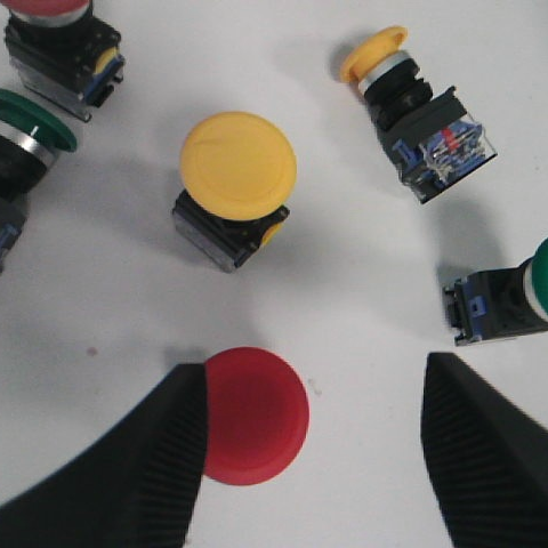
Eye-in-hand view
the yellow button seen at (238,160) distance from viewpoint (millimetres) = 187
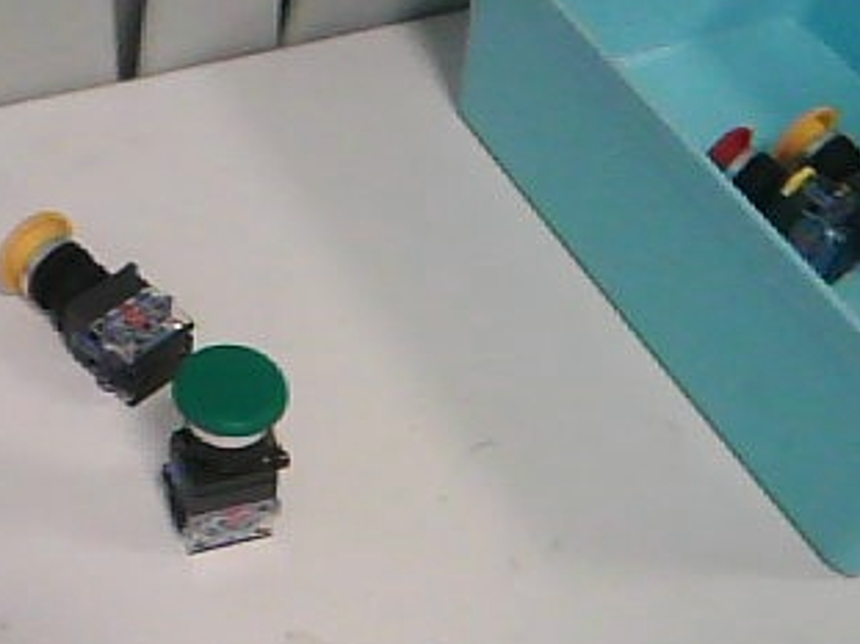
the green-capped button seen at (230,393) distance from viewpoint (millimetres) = 441
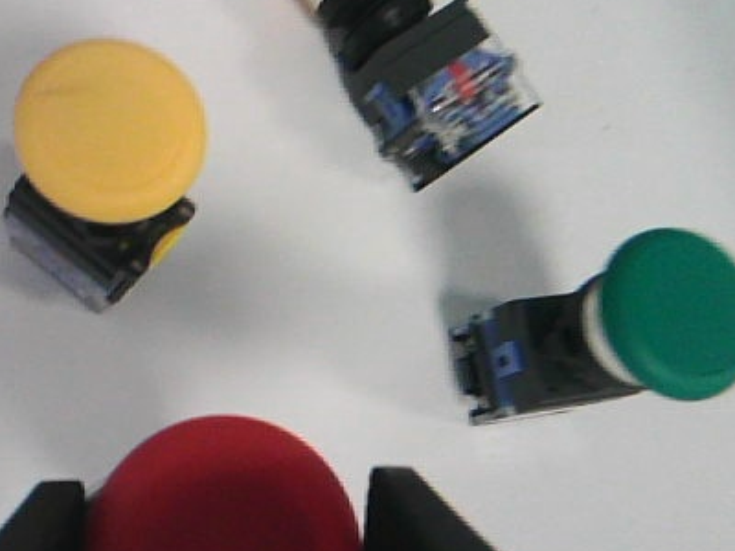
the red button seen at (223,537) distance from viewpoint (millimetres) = 114
